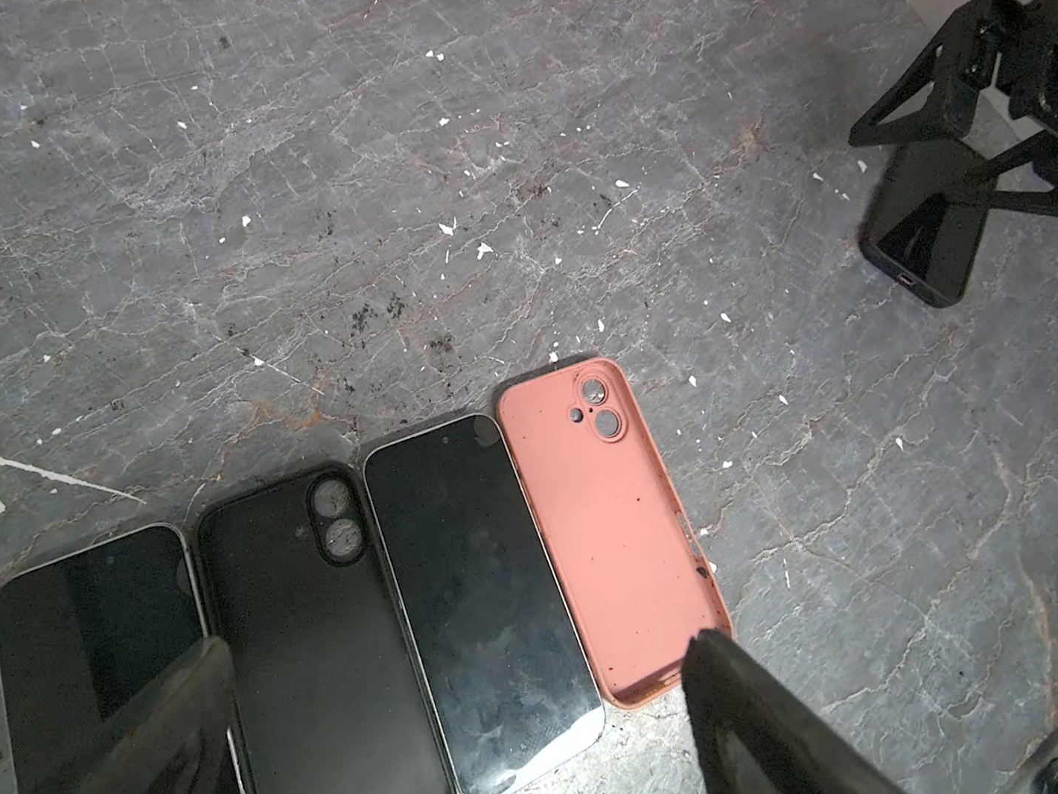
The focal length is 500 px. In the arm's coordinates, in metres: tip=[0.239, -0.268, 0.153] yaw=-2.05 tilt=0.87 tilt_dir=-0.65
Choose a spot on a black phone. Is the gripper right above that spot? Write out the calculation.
Black phone: at (494, 634)
Where the gripper would land: (402, 635)
Gap right in the image ≈ 0.043 m
Gap up in the image ≈ 0.000 m
Image right, in the arm's axes = (cos(yaw), sin(yaw)) = (cos(-2.05), sin(-2.05)) = (-0.461, -0.887)
Image up, in the arm's axes = (-sin(yaw), cos(yaw)) = (0.887, -0.461)
Move = gap right × image right + gap up × image up = 0.043 × (-0.461, -0.887) + 0.000 × (0.887, -0.461) = (-0.020, -0.038) m
New position = tip + move = (0.239, -0.268) + (-0.020, -0.038) = (0.219, -0.306) m
Distance to move = √((-0.020)² + (-0.038)²) = 0.043 m
Lined up (within 0.02 m)? 0.043 ≥ 0.02, so no
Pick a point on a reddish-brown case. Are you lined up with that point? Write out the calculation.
Reddish-brown case: at (628, 559)
Where the gripper would land: (402, 635)
Gap right in the image ≈ 0.113 m
Gap up in the image ≈ 0.030 m
Image right, in the arm's axes = (cos(yaw), sin(yaw)) = (cos(-2.05), sin(-2.05)) = (-0.461, -0.887)
Image up, in the arm's axes = (-sin(yaw), cos(yaw)) = (0.887, -0.461)
Move = gap right × image right + gap up × image up = 0.113 × (-0.461, -0.887) + 0.030 × (0.887, -0.461) = (-0.025, -0.114) m
New position = tip + move = (0.239, -0.268) + (-0.025, -0.114) = (0.214, -0.382) m
Distance to move = √((-0.025)² + (-0.114)²) = 0.117 m
Lined up (within 0.02 m)? 0.117 ≥ 0.02, so no
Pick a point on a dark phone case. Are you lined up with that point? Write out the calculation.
Dark phone case: at (336, 714)
Where the gripper would land: (402, 635)
Gap right in the image ≈ -0.026 m
Gap up in the image ≈ -0.028 m
Image right, in the arm's axes = (cos(yaw), sin(yaw)) = (cos(-2.05), sin(-2.05)) = (-0.461, -0.887)
Image up, in the arm's axes = (-sin(yaw), cos(yaw)) = (0.887, -0.461)
Move = gap right × image right + gap up × image up = -0.026 × (-0.461, -0.887) + (-0.028) × (0.887, -0.461) = (-0.013, 0.036) m
New position = tip + move = (0.239, -0.268) + (-0.013, 0.036) = (0.226, -0.232) m
Distance to move = √((-0.013)² + 0.036²) = 0.038 m
Lined up (within 0.02 m)? 0.038 ≥ 0.02, so no
